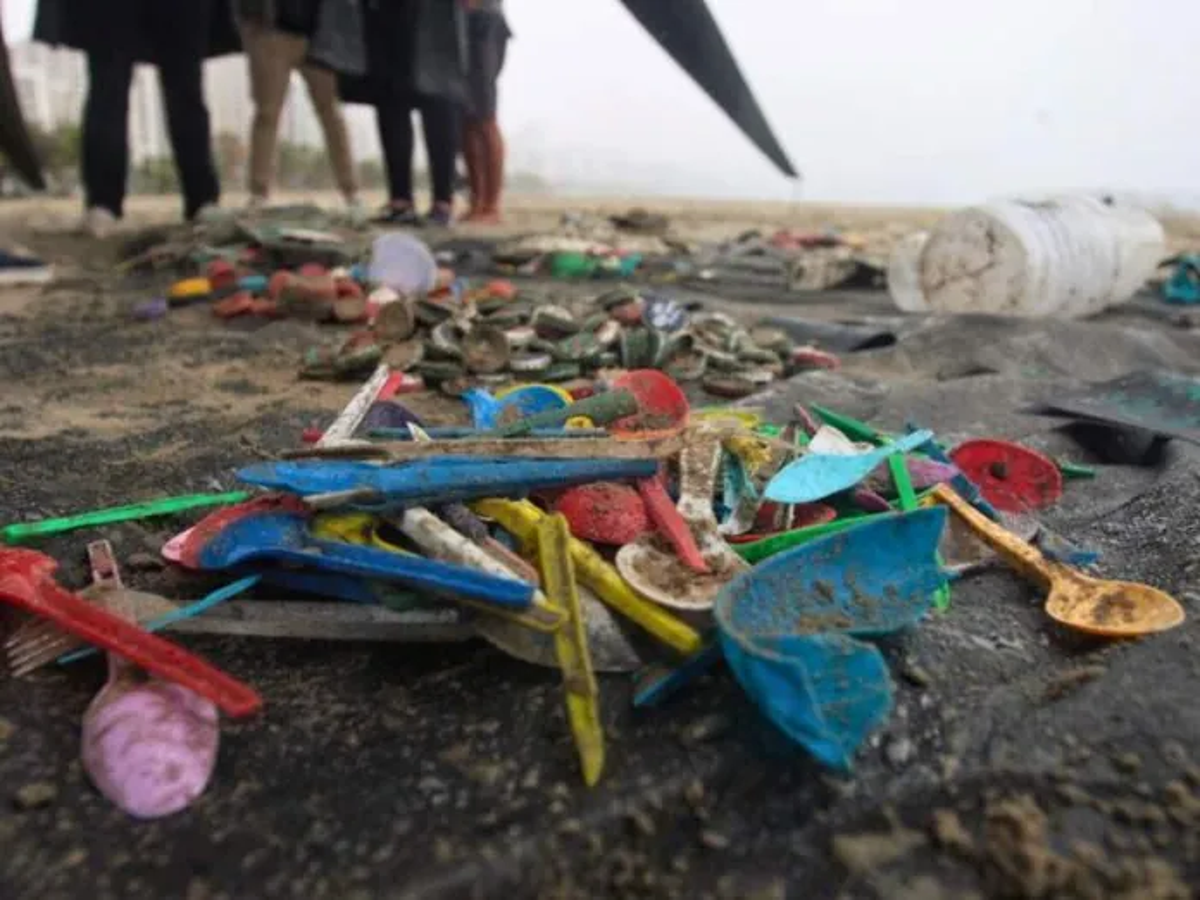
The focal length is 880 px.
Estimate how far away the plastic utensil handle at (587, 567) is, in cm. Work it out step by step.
Edge pixels: (488, 498), (694, 651)
True size: about 10.1 cm
Size in the image = sqrt((694 - 488)^2 + (651 - 498)^2) = 257 px
Distance = focal length * true size / size in the image = 880 * 10.1 / 257 = 34.6 cm
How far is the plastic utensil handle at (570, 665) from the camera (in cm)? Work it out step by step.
Edge pixels: (546, 515), (598, 782)
True size: about 9.4 cm
Size in the image = sqrt((598 - 546)^2 + (782 - 515)^2) = 272 px
Distance = focal length * true size / size in the image = 880 * 9.4 / 272 = 30.4 cm
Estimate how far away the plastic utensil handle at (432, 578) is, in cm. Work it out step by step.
Edge pixels: (310, 547), (535, 595)
True size: about 8.6 cm
Size in the image = sqrt((535 - 310)^2 + (595 - 547)^2) = 230 px
Distance = focal length * true size / size in the image = 880 * 8.6 / 230 = 32.9 cm
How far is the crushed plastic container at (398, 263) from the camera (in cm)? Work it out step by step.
Edge pixels: (367, 265), (437, 265)
True size: about 9.0 cm
Size in the image = 437 - 367 = 70 px
Distance = focal length * true size / size in the image = 880 * 9.0 / 70 = 113.1 cm
